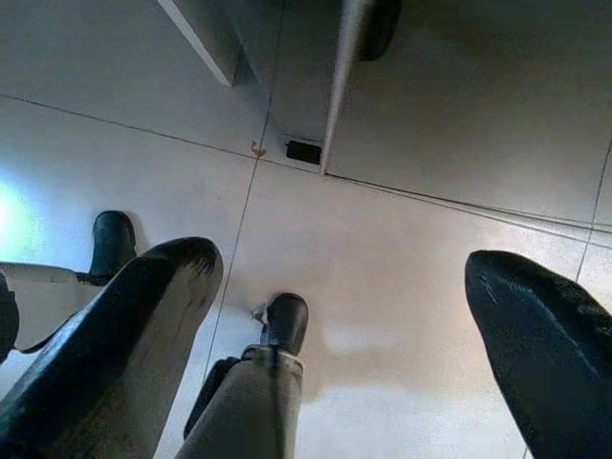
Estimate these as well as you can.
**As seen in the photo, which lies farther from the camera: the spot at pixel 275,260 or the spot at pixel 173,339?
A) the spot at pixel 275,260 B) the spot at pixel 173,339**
A

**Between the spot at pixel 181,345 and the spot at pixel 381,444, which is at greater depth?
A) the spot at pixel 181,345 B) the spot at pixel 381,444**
B

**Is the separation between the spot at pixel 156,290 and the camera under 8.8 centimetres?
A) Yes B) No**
A

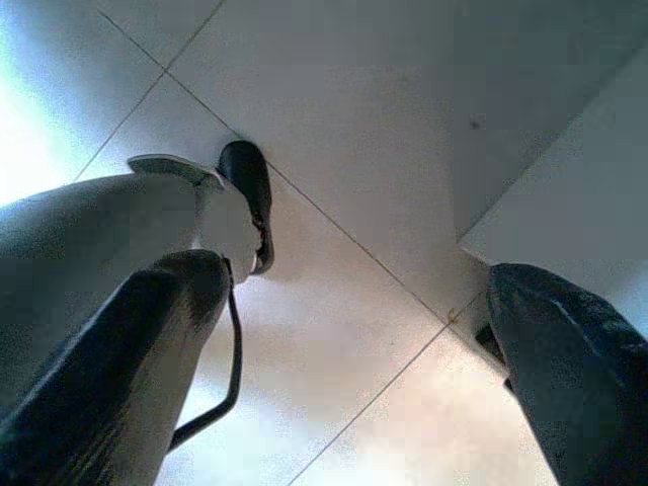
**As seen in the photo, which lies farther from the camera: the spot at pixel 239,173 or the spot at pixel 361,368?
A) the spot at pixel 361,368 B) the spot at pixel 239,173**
A

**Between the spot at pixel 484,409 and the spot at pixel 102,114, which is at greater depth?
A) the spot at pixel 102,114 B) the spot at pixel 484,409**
B

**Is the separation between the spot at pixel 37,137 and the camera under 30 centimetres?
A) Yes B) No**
B

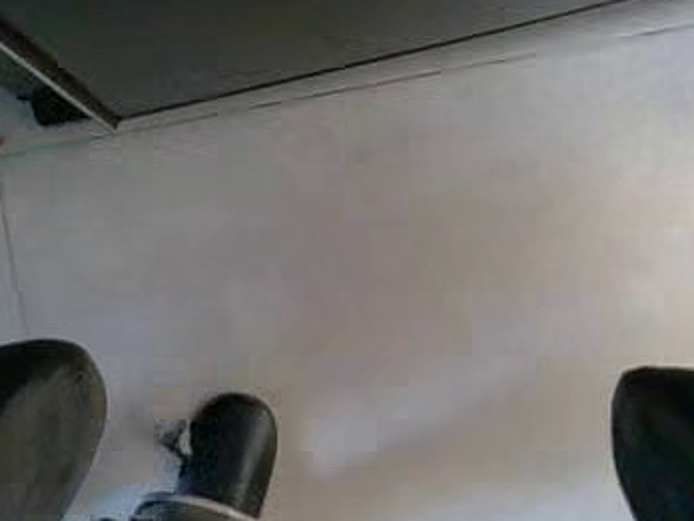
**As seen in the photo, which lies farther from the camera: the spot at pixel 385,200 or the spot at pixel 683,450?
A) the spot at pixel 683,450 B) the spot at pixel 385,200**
B

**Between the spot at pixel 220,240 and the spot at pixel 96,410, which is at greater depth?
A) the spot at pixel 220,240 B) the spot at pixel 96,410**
A

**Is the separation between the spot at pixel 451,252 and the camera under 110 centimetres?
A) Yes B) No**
A

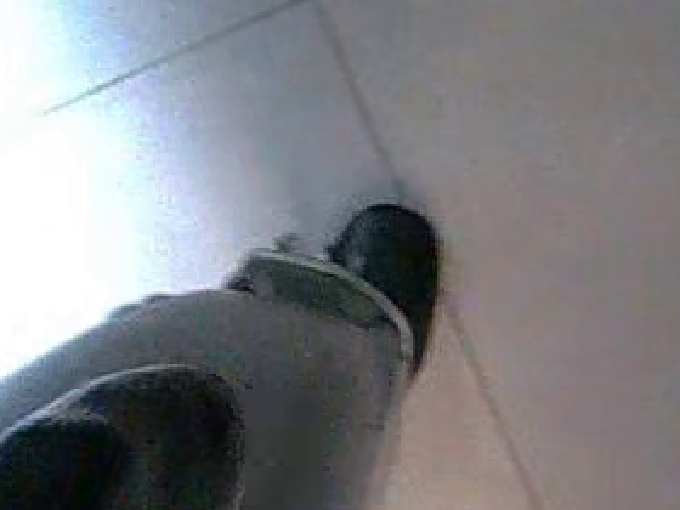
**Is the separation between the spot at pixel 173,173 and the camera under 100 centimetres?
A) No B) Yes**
B

